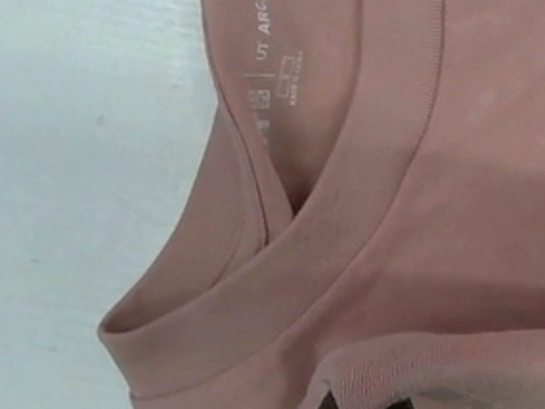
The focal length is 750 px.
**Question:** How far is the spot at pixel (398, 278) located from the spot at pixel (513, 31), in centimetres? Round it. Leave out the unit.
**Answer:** 8

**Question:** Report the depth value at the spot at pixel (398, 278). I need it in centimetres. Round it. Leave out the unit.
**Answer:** 21

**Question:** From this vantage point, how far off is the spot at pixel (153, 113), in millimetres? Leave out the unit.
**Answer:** 229

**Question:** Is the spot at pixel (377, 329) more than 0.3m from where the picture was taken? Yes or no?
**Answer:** no

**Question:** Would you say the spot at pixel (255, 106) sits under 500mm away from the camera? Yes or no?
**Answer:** yes

